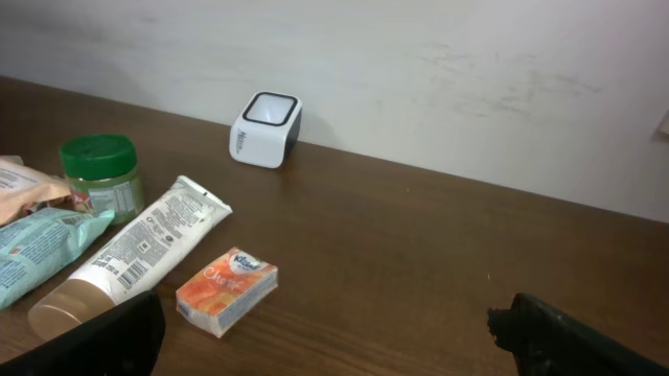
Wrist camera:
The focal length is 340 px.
Suppose the tan pouch gets towed away from the orange tissue pack. Which side of the tan pouch is at the front, left or right?
Left.
Slicing the image top to bottom at a point between the tan pouch and the orange tissue pack, would the orange tissue pack be in the left or right half?
Right.
Which of the orange tissue pack or the tan pouch has the larger y coordinate if y increases downward in the image?
The orange tissue pack.
